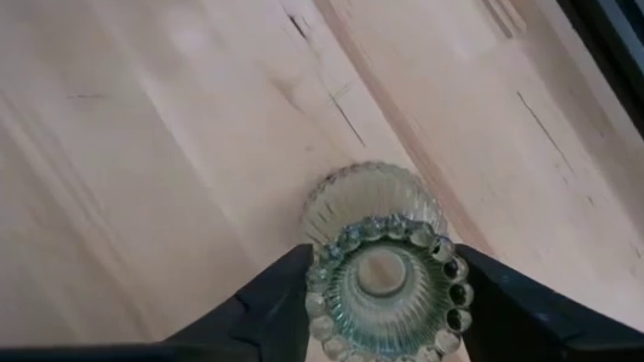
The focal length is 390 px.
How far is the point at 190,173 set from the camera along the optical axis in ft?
0.612

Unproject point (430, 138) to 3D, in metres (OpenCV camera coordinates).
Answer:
(0.049, -0.019, 0.176)

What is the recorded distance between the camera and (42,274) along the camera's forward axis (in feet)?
0.632

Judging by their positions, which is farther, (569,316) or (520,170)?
(520,170)

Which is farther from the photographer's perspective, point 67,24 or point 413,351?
point 67,24

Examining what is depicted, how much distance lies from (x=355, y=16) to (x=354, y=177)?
74 mm

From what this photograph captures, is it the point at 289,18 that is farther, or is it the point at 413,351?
the point at 289,18

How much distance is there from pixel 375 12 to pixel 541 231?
125 mm

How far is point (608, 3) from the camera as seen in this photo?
0.523 ft

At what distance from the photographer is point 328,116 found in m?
0.181

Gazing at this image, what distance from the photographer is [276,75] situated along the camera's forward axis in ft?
0.599

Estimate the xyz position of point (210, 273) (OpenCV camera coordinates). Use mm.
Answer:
(-51, 43, 185)

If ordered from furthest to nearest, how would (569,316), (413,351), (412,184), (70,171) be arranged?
(70,171) > (412,184) > (413,351) > (569,316)

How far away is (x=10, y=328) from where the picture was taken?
7.64 inches

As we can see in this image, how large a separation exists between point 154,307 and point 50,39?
0.134 m

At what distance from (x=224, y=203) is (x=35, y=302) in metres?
0.102

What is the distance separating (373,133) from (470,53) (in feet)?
0.185

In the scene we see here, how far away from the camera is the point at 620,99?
167 millimetres

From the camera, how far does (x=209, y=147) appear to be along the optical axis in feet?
0.609

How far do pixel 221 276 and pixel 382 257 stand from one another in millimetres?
110

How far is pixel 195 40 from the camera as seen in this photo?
0.187 m

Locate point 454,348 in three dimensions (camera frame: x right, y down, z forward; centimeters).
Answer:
(3.0, 3.8, 8.5)

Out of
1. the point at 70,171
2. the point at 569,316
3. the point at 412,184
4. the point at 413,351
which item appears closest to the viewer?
the point at 569,316
